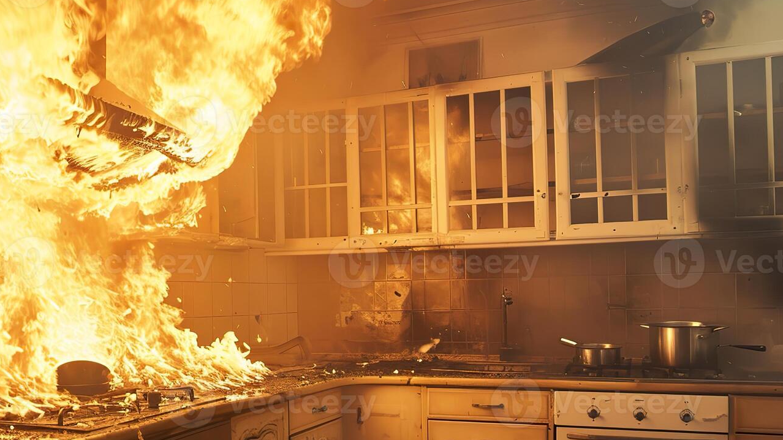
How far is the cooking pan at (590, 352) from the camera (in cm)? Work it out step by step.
Edge pixels: (559, 341), (621, 349)
Physical size ≈ 31.2 cm
Apparent size = √((621 − 559)² + (349 − 341)²) = 63 px
Focal length ≈ 670 px
Depth = focal length × physical size / apparent size = 670 × 31.2 / 63 = 331.8 cm
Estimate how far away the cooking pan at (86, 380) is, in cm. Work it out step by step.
Edge pixels: (56, 378), (111, 378)
Physical size ≈ 20.2 cm
Apparent size = 111 − 56 = 55 px
Depth = focal length × physical size / apparent size = 670 × 20.2 / 55 = 246.1 cm
